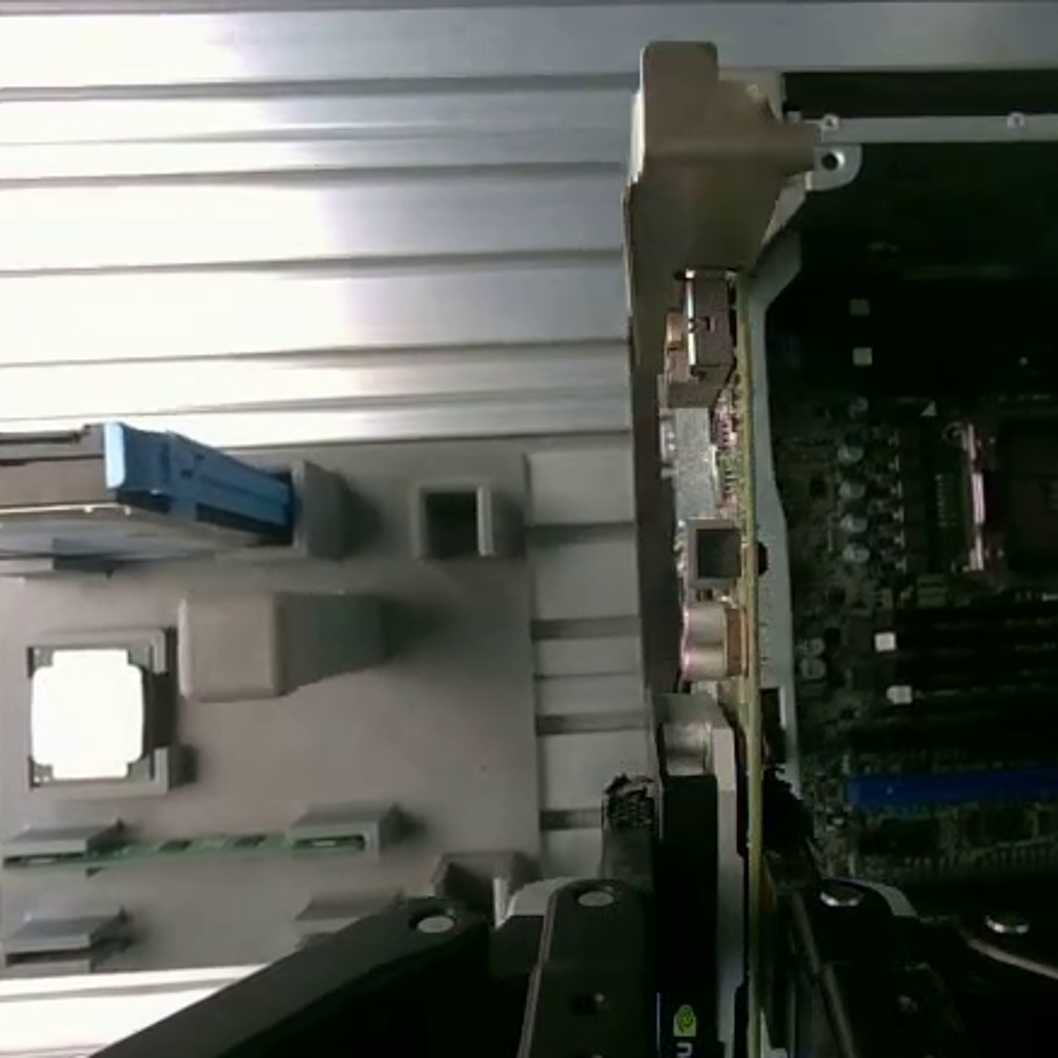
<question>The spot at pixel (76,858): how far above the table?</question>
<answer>2.8cm</answer>
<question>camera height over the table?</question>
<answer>40.3cm</answer>
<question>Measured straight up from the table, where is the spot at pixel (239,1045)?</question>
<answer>32.2cm</answer>
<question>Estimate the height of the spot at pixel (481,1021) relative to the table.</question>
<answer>30.1cm</answer>
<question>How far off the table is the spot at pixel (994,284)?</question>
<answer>1.6cm</answer>
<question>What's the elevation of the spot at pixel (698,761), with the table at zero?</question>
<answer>26.4cm</answer>
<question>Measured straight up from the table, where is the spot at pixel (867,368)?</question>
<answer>1.6cm</answer>
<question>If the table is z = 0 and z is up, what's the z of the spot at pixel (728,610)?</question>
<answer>25.8cm</answer>
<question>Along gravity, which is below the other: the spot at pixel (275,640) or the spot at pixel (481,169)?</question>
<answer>the spot at pixel (481,169)</answer>
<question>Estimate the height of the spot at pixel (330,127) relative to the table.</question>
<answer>0.0cm</answer>
